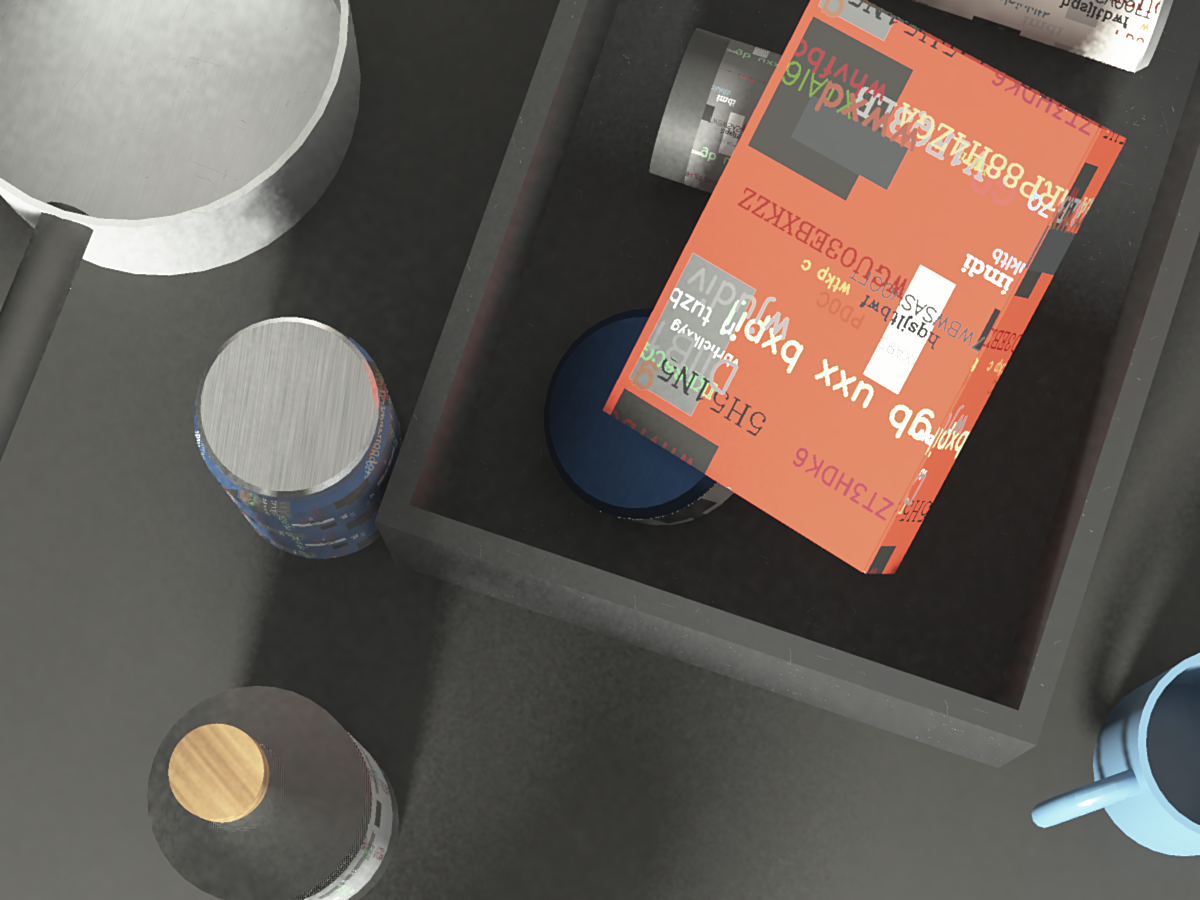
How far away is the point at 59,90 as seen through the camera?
1.36 meters

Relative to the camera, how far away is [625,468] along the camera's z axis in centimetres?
129.1

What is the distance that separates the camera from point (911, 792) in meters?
1.31

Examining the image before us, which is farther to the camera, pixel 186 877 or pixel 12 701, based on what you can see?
pixel 12 701

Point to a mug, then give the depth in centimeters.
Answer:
[1133, 771], 122.1 centimeters

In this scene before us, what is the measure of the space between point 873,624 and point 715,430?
131 millimetres

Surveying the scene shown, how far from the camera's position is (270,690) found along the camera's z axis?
1133 mm

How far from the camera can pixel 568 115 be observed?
1317 mm

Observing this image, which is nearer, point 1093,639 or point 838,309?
point 838,309

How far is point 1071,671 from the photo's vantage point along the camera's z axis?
4.341 feet

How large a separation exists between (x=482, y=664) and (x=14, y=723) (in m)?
0.19

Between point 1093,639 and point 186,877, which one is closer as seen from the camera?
point 186,877

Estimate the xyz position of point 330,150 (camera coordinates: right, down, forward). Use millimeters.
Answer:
(-110, -122, 1320)

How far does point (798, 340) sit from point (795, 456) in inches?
1.73

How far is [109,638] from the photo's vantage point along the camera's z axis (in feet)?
4.35

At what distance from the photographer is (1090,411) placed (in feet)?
4.34

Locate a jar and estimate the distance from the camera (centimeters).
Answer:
[299,434], 118.5 centimeters

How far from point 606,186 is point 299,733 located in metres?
0.34

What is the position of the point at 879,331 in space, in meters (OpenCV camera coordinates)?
(0.105, -0.044, 1.213)
